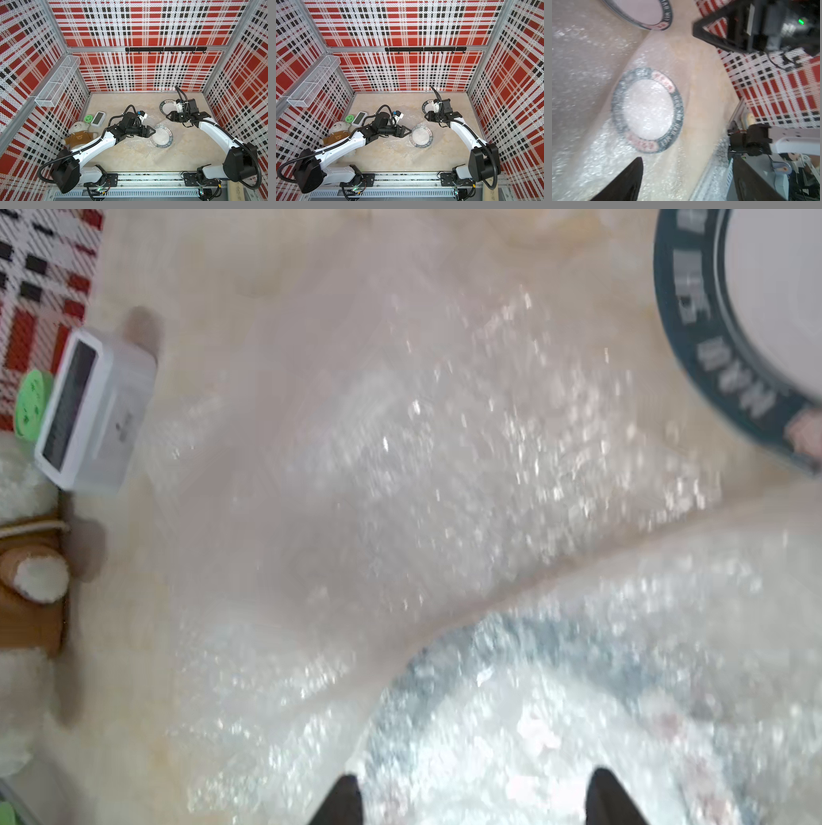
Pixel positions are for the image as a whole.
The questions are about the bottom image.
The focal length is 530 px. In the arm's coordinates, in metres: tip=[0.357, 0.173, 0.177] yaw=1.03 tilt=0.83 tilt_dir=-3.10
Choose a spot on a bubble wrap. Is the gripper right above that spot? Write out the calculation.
Bubble wrap: pixel (440, 483)
Going straight down, the gripper lands at: (657, 705)
Gap right in the picture ≈ -0.114 m
Gap up in the picture ≈ 0.106 m
Picture right, in the arm's axes = (cos(yaw), sin(yaw)) = (cos(1.03), sin(1.03)) = (0.515, 0.857)
Picture up, in the arm's axes = (-sin(yaw), cos(yaw)) = (-0.857, 0.515)
Move = gap right × picture right + gap up × picture up = -0.114 × (0.515, 0.857) + 0.106 × (-0.857, 0.515) = (-0.150, -0.043) m
Goal = tip + move = (0.357, 0.173) + (-0.150, -0.043) = (0.207, 0.130) m
Length of the move = √((-0.150)² + (-0.043)²) = 0.156 m
Lined up (within 0.02 m)? 0.156 ≥ 0.02, so no
